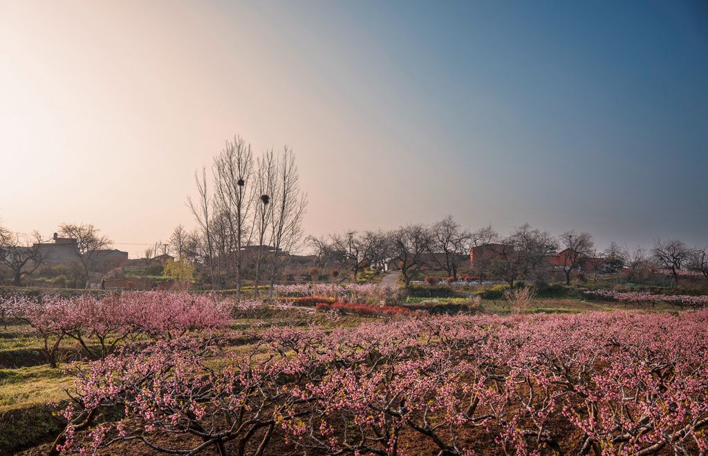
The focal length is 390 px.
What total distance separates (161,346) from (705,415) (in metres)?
9.01

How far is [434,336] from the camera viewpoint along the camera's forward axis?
11.8 meters

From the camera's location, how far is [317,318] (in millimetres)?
19906

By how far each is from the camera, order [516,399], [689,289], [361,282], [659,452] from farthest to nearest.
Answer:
[361,282], [689,289], [516,399], [659,452]

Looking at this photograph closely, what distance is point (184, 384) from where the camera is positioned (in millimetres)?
5293

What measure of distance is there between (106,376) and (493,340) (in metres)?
7.54

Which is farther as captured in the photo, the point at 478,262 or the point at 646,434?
the point at 478,262

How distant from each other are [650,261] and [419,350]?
158 feet

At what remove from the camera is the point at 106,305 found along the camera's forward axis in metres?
10.3

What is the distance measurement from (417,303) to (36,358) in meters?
20.7

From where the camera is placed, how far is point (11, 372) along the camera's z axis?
9656mm

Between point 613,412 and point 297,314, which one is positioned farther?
point 297,314

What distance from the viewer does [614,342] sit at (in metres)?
8.08

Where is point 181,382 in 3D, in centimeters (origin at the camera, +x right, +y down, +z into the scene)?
(-240, 215, 548)

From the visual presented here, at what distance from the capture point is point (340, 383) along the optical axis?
5629mm

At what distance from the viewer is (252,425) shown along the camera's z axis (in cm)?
576

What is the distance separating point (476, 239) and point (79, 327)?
53835 mm

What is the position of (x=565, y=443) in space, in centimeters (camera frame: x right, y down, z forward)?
(308, 314, 575)

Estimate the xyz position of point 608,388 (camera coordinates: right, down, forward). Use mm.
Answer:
(3434, 2172, 5320)

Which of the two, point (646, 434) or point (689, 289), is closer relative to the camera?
point (646, 434)

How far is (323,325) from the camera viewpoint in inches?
713

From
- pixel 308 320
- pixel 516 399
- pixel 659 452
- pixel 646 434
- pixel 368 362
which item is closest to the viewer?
pixel 646 434

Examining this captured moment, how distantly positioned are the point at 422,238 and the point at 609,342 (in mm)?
42867
